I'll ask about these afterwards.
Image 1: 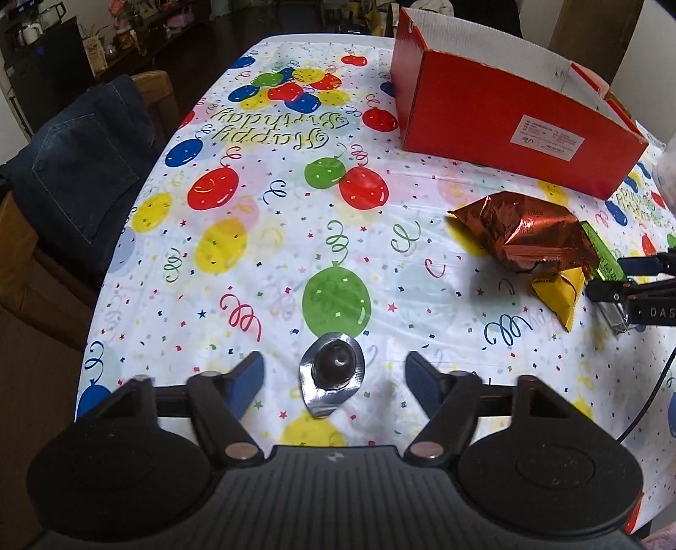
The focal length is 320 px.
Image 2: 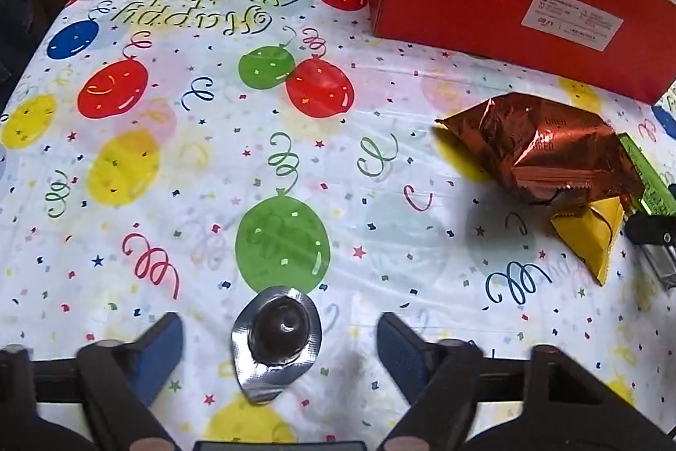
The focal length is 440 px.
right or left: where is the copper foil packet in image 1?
right
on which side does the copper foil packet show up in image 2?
right
